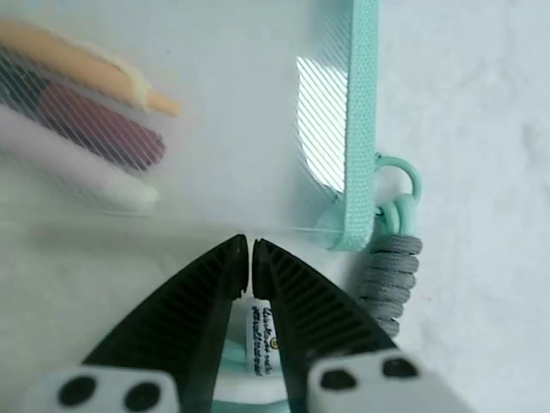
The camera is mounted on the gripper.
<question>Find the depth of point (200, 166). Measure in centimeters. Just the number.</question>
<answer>16.8</answer>
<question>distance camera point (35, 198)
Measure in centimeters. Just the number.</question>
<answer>15.6</answer>
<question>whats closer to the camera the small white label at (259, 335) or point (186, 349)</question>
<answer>point (186, 349)</answer>
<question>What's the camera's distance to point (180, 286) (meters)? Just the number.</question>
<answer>0.108</answer>
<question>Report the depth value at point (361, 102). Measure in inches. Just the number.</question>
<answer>6.6</answer>
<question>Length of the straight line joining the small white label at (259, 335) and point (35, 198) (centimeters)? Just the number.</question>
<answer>10.5</answer>
